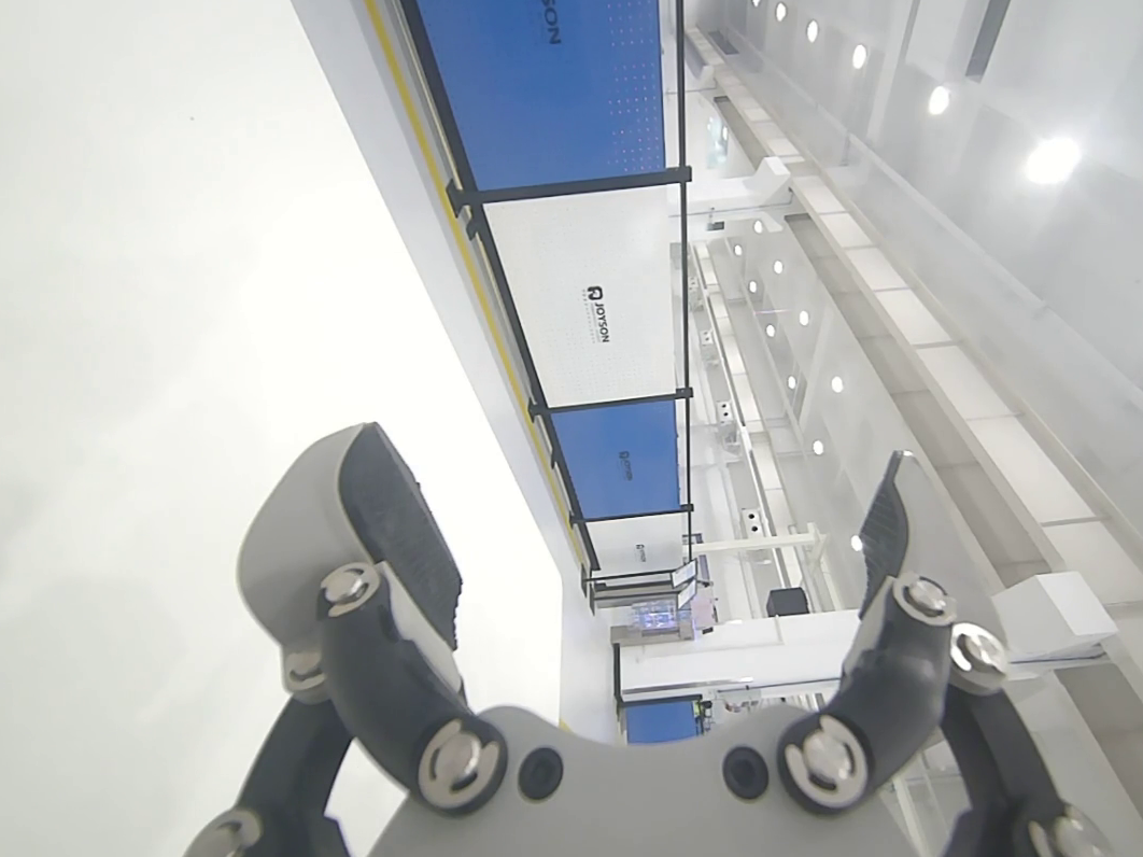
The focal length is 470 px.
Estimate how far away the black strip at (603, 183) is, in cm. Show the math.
Real span ≈ 85.4 cm
Endpoints: (463, 200), (691, 173)
Span in the image = √((691 - 463)² + (200 - 173)²) = 230 px
Distance from the camera = focal length · real span / span in the image = 470 · 85.4 / 230 = 174.5 cm
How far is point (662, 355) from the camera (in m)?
2.20
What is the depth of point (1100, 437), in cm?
302.2
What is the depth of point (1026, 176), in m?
3.32
